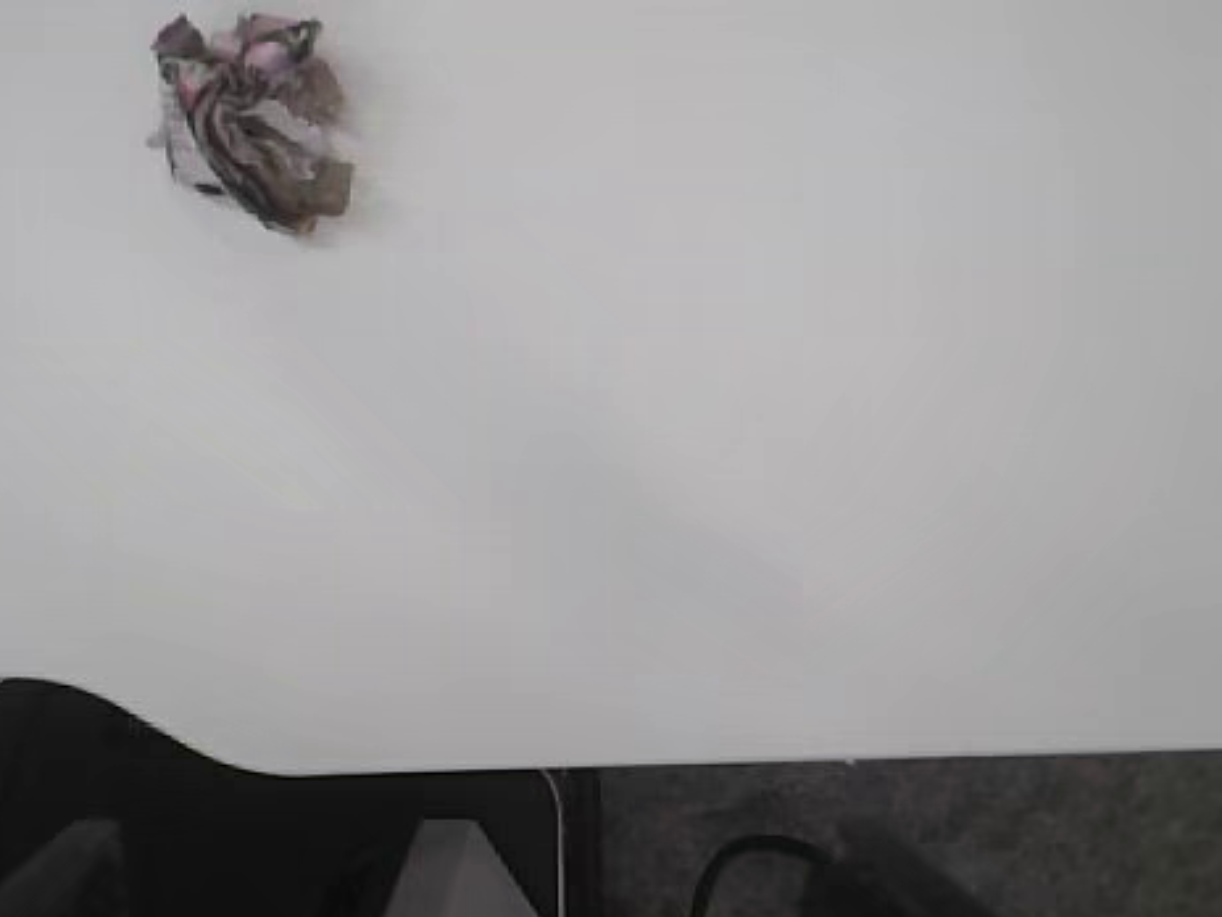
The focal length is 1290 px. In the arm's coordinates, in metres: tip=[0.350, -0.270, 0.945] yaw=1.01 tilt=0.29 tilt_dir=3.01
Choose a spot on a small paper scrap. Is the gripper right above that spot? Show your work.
Small paper scrap: at (251, 106)
Spot straight below the gripper: (536, 578)
Gap right in the picture ≈ -0.056 m
Gap up in the picture ≈ 0.095 m
Picture right, in the arm's axes = (cos(yaw), sin(yaw)) = (cos(1.01), sin(1.01)) = (0.532, 0.847)
Picture up, in the arm's axes = (-sin(yaw), cos(yaw)) = (-0.847, 0.532)
Move = gap right · picture right + gap up · picture up = -0.056 · (0.532, 0.847) + 0.095 · (-0.847, 0.532) = (-0.110, 0.003) m
Target = tip + move = (0.350, -0.270) + (-0.110, 0.003) = (0.240, -0.267) m
Length of the move = √((-0.110)² + 0.003²) = 0.110 m
Lined up (within 0.02 m)? 0.110 ≥ 0.02, so no
